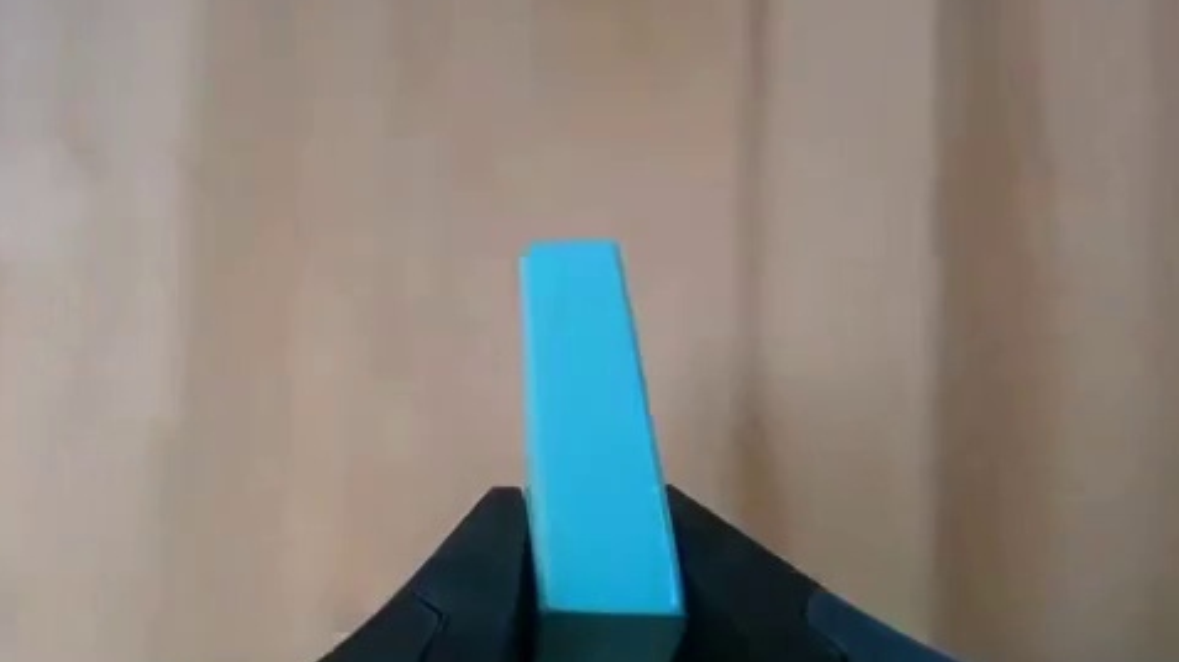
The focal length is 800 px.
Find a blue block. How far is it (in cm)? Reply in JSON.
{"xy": [609, 596], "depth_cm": 7.8}
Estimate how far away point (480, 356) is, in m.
0.25
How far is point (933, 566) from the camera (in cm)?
20.2
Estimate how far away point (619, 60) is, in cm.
23.8
